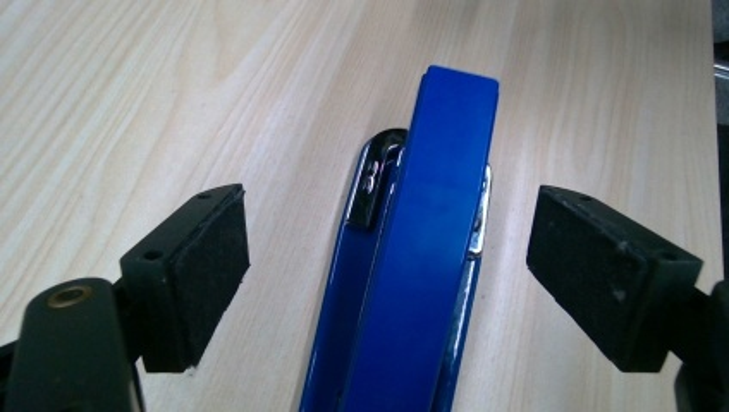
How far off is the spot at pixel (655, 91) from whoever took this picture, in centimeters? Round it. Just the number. 19
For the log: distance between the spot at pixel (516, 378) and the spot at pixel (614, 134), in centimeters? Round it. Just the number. 13
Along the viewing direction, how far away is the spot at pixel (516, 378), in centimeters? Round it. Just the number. 14
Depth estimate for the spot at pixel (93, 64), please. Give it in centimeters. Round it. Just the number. 18
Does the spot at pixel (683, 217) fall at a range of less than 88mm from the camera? No
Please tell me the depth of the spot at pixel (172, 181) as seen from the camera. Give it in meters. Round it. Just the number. 0.16
